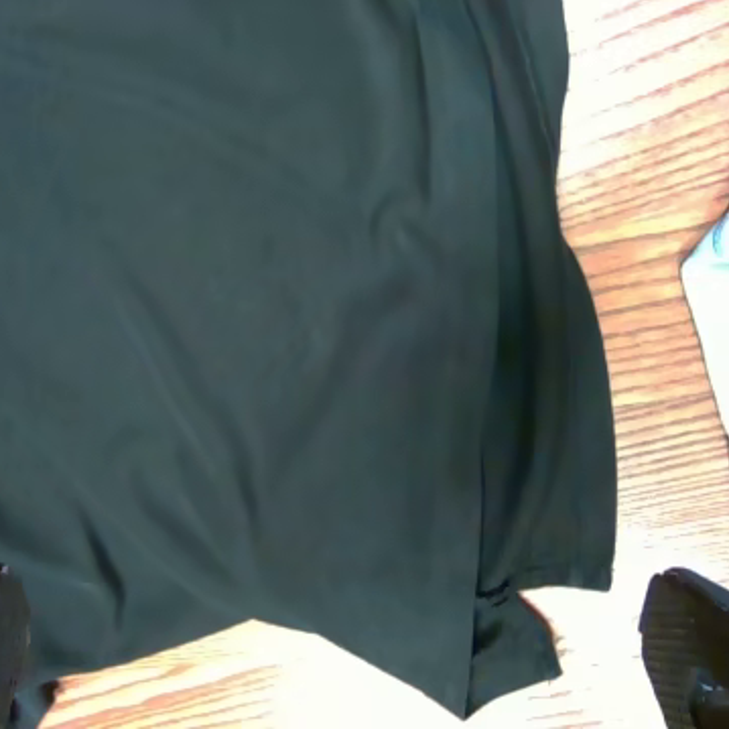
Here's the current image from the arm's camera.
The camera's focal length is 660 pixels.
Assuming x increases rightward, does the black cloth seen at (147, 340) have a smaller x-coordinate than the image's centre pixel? yes
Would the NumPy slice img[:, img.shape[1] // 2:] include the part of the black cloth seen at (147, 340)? no
